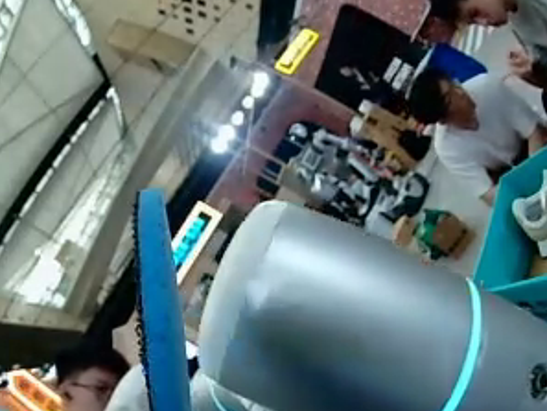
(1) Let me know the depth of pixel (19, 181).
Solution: Looks like 4.92 meters.
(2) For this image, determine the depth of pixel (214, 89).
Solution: Depth: 6.92 meters.
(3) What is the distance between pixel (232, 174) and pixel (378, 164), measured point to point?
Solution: Roughly 3.58 meters.
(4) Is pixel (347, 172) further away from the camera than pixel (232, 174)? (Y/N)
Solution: N.
